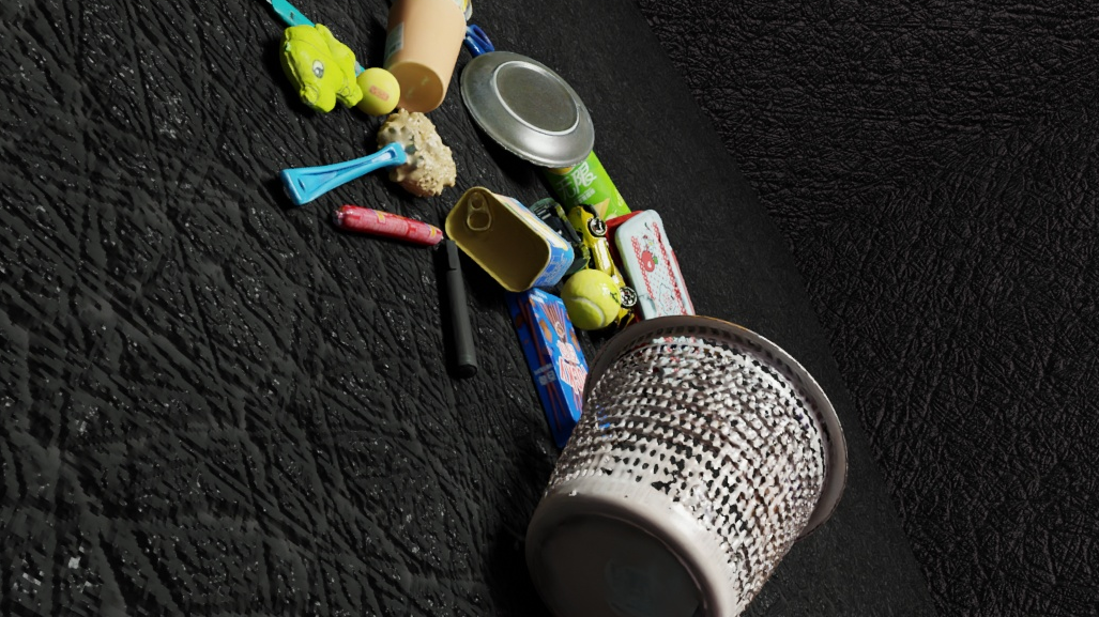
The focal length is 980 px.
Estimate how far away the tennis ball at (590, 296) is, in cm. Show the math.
Endpoints: (590, 268), (590, 331)
Actual span ≈ 6.7 cm
Span in pixels = 331 − 268 = 63 px
Distance from the camera = focal length × actual span / span in pixels = 980 × 6.7 / 63 = 104.2 cm
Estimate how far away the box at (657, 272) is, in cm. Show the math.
Endpoints: (629, 213), (669, 316)
Actual span ≈ 12.8 cm
Span in pixels = √((669 − 629)² + (316 − 213)²) = 110 px
Distance from the camera = focal length × actual span / span in pixels = 980 × 12.8 / 110 = 114.0 cm
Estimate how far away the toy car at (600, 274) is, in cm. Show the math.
Endpoints: (576, 207), (620, 324)
Actual span ≈ 14.2 cm
Span in pixels = √((620 − 576)² + (324 − 207)²) = 125 px
Distance from the camera = focal length × actual span / span in pixels = 980 × 14.2 / 125 = 111.3 cm
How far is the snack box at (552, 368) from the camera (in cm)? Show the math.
Endpoints: (508, 293), (562, 447)
Actual span ≈ 15.4 cm
Span in pixels = √((562 − 508)² + (447 − 293)²) = 163 px
Distance from the camera = focal length × actual span / span in pixels = 980 × 15.4 / 163 = 92.6 cm
